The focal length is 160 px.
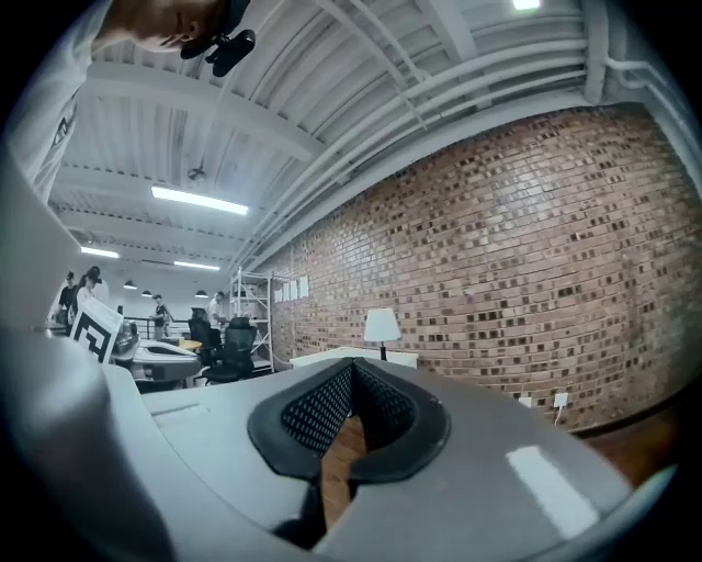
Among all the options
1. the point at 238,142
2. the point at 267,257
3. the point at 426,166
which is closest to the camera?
the point at 426,166

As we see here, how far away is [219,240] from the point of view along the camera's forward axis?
343.2cm

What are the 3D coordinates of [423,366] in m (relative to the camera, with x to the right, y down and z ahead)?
(0.532, 0.676, 1.089)

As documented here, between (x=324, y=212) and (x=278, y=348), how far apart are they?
8.057 feet

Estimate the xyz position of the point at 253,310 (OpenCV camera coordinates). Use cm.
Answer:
(-226.8, 78.2, 340.3)

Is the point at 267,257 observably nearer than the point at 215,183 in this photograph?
No

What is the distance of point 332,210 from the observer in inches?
80.17

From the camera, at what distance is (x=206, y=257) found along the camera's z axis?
4.316 m

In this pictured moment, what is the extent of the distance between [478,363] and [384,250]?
3.737ft

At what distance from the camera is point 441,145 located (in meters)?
1.132

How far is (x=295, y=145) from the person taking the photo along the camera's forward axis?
132.5 cm

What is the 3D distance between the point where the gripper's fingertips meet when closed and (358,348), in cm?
155.5

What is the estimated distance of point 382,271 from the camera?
144.1 cm

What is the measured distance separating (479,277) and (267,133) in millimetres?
2084

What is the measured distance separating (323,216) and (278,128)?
1194mm

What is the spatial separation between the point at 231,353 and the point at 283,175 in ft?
8.333

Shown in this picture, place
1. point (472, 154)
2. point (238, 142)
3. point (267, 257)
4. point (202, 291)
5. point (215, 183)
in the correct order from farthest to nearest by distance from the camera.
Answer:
point (202, 291)
point (267, 257)
point (215, 183)
point (238, 142)
point (472, 154)

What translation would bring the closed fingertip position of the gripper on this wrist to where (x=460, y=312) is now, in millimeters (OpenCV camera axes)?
(729, 192, 876)

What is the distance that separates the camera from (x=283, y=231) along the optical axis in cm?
300.3

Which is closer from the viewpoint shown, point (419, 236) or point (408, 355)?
point (408, 355)

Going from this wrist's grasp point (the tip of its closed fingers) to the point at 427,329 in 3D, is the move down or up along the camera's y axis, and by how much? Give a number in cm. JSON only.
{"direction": "down", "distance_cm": 34.3}

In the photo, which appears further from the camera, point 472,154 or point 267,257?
point 267,257

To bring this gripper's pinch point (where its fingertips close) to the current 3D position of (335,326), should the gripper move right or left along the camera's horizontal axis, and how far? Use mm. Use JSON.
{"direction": "left", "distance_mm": 190}

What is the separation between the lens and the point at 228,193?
214.8cm

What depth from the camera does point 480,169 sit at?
0.923m

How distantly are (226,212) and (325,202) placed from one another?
2067 millimetres

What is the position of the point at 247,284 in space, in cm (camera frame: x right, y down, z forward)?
(-223.8, 18.8, 314.1)
